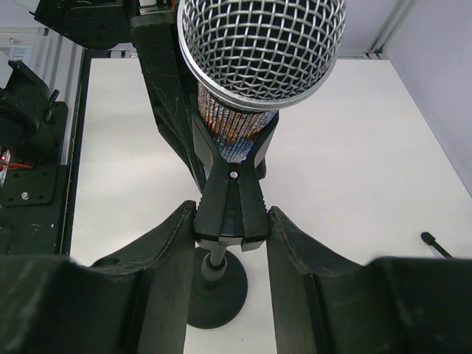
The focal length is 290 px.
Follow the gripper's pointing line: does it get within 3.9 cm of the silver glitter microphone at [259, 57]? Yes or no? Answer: no
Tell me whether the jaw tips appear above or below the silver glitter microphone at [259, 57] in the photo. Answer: below
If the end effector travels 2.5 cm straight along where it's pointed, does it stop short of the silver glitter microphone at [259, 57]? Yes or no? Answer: no
